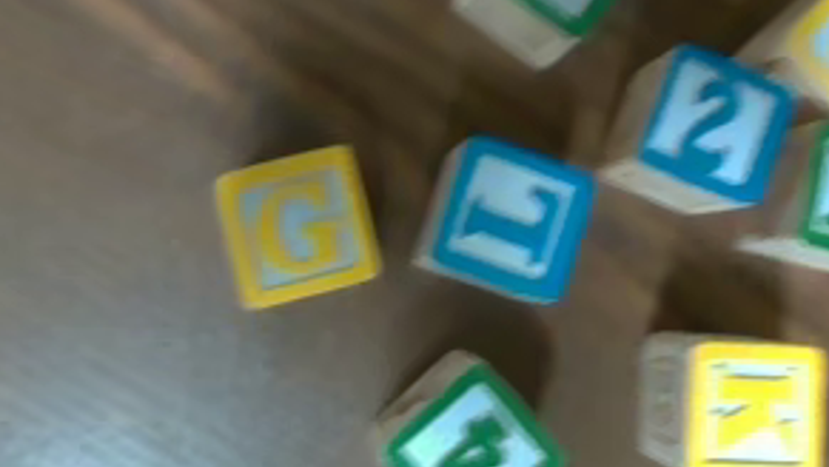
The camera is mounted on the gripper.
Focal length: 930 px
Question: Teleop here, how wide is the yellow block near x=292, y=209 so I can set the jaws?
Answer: Somewhere near 0.03 m.

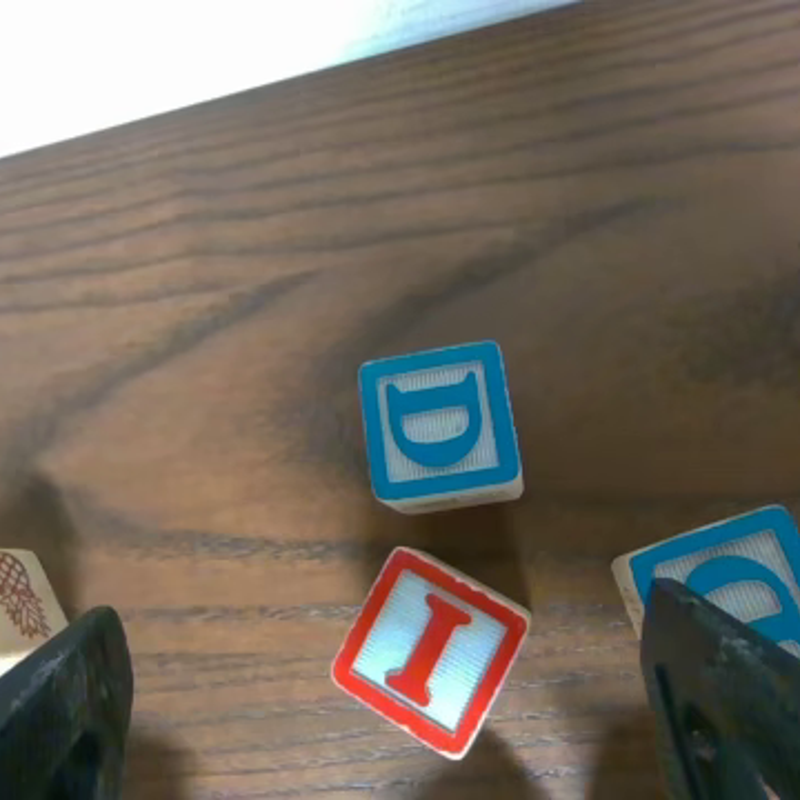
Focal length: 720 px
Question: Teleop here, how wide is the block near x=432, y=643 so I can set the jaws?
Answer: Somewhere near 0.03 m.

